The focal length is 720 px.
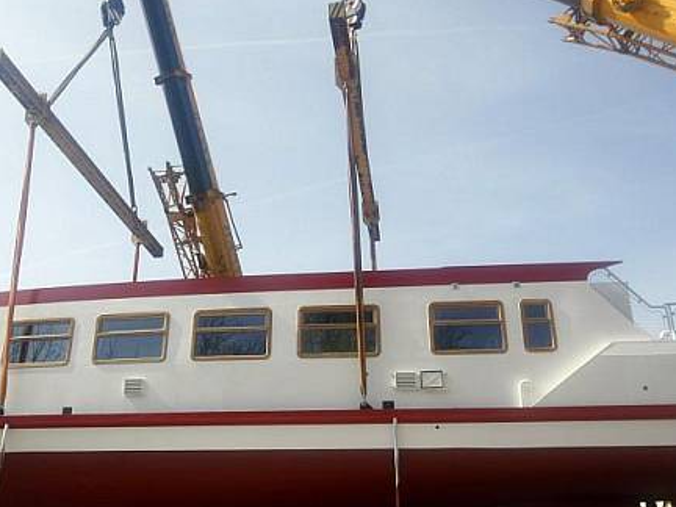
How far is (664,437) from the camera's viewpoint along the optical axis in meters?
10.6

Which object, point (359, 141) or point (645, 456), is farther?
point (359, 141)

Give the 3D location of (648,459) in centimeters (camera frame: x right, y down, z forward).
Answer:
(440, 295, 1062)

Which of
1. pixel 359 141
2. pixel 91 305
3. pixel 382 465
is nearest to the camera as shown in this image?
pixel 382 465

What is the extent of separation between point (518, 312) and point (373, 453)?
3.33 meters

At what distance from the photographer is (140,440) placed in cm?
1081

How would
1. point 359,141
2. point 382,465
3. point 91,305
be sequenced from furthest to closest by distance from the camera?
point 359,141 > point 91,305 > point 382,465

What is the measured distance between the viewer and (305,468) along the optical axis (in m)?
10.6

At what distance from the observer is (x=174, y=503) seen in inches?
437

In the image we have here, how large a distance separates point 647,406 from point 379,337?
3.99 m

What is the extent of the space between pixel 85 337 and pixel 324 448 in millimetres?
4716

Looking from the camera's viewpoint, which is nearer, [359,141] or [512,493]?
[512,493]

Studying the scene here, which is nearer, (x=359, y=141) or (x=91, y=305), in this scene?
(x=91, y=305)

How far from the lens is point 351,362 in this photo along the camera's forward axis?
11.5 m

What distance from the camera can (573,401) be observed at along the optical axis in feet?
35.8

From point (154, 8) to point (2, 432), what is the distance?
774 centimetres

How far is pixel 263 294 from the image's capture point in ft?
39.7

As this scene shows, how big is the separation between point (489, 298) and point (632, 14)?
281 inches

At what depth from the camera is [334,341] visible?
38.4 ft

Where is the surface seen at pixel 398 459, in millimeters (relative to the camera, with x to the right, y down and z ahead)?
(858, 2996, 10478)

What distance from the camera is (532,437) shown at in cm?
1060

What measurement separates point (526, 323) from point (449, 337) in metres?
1.22

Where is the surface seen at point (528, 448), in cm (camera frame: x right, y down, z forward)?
(271, 281, 1056)
